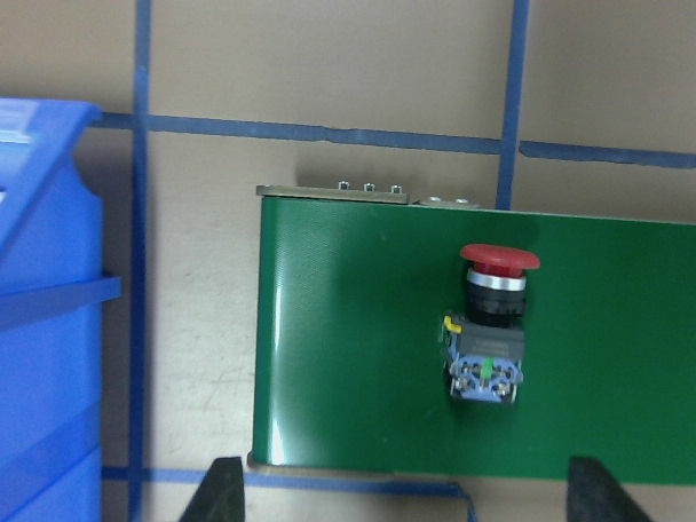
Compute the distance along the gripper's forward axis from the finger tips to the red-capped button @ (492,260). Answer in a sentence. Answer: The along-axis distance from the fingertips to the red-capped button @ (492,260) works out to 122 mm.
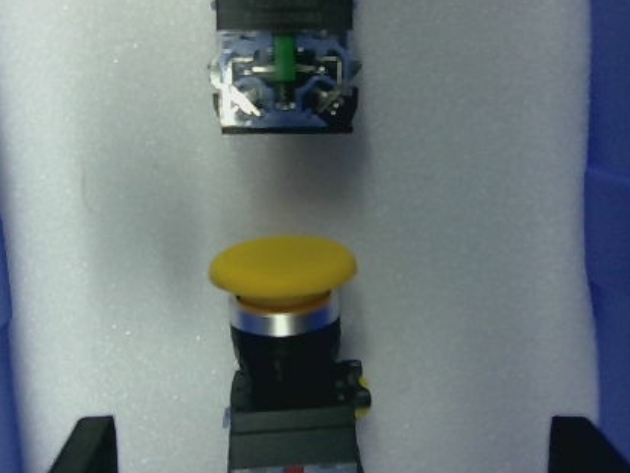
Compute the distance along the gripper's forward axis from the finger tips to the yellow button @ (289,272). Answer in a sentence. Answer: The along-axis distance from the fingertips to the yellow button @ (289,272) works out to 21 mm.
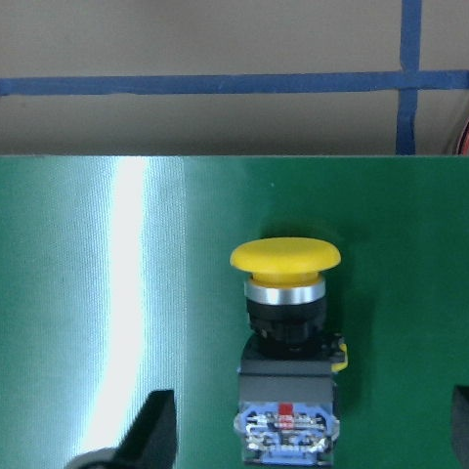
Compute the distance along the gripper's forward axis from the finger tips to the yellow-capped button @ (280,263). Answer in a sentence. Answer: The along-axis distance from the fingertips to the yellow-capped button @ (280,263) works out to 6 mm.
